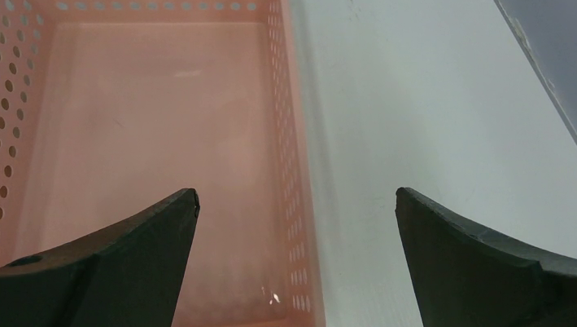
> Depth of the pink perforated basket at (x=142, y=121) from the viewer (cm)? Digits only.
29.4
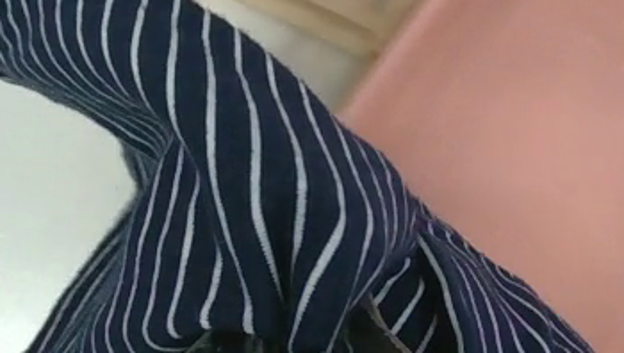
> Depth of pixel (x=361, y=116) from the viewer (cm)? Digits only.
31.1
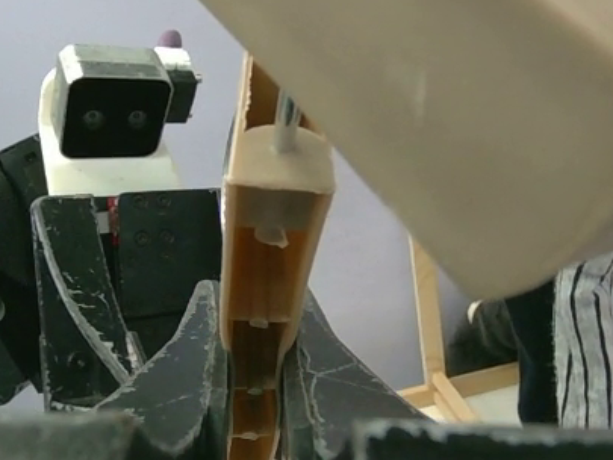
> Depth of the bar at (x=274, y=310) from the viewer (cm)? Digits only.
10.1
